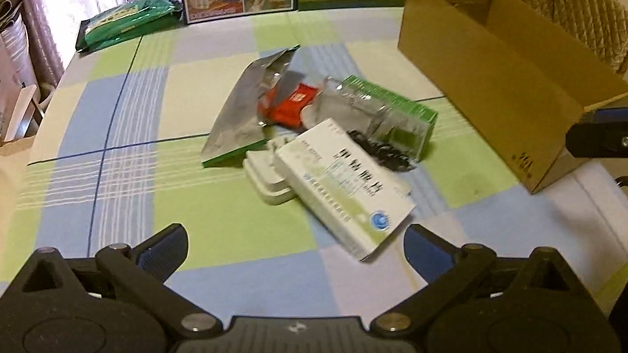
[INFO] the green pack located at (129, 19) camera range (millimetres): 528
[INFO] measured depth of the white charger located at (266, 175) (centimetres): 31
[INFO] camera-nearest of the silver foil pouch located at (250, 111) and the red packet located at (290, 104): silver foil pouch
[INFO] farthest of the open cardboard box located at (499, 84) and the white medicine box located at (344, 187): open cardboard box
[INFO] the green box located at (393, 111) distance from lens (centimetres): 34
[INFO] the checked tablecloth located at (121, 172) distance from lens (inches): 13
